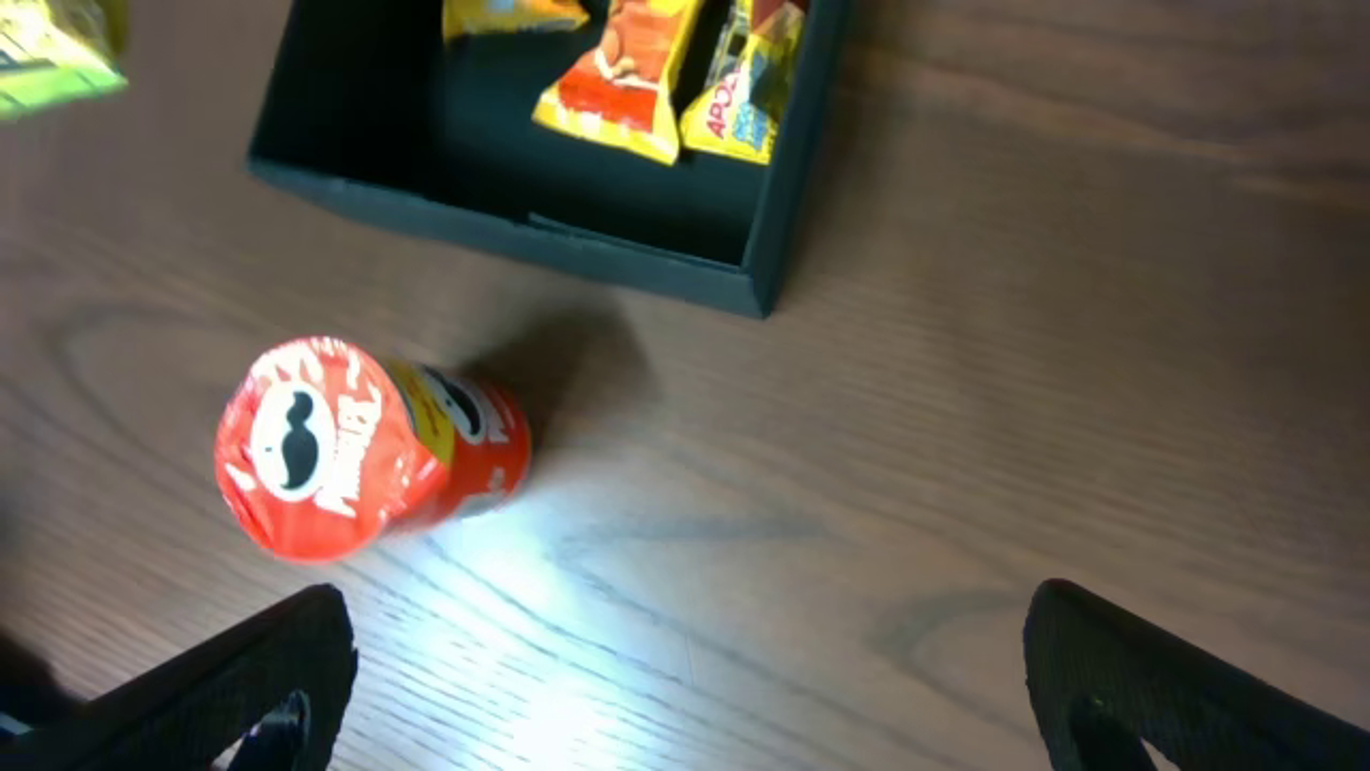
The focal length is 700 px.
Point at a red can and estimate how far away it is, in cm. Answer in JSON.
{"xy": [369, 446], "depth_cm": 21.7}
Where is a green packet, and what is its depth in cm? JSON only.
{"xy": [50, 76], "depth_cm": 37.3}
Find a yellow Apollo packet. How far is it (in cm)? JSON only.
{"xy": [606, 106], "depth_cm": 28.9}
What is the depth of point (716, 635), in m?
0.290
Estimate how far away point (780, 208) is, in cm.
24.9
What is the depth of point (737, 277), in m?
0.221
